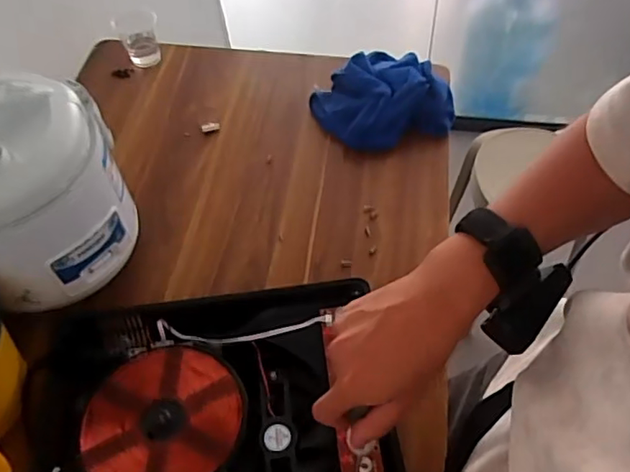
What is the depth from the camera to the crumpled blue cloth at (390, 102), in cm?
86.5
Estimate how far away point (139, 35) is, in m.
0.931
